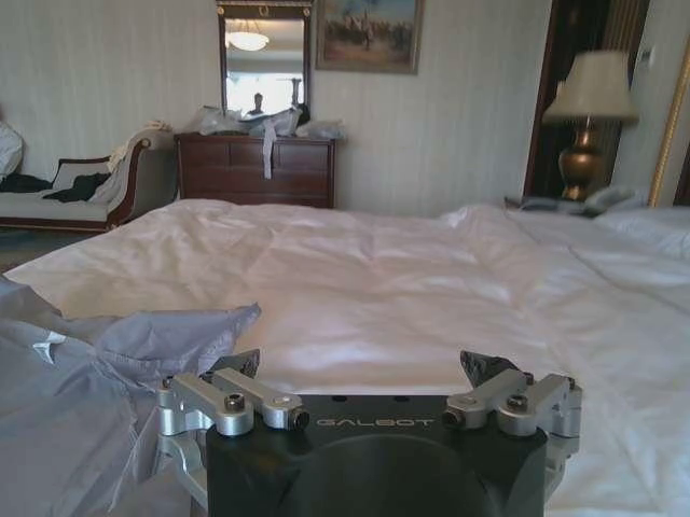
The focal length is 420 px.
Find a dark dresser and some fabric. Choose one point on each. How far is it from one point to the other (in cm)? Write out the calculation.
Dark dresser: pixel (221, 167), depth ≈ 311.2 cm
Fabric: pixel (372, 301), depth ≈ 76.8 cm
Offset across the image ≈ 120.9 cm
Depth offset = 311.2 - 76.8 = 234.4 cm
Total distance = sqrt(offset across the image^2 + depth offset^2) = sqrt(120.9^2 + 234.4^2) = 263.7 cm
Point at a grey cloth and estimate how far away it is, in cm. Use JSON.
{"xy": [78, 415], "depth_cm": 43.2}
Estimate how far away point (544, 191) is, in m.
3.37
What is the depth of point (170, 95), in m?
3.46
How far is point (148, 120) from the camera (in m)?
3.53
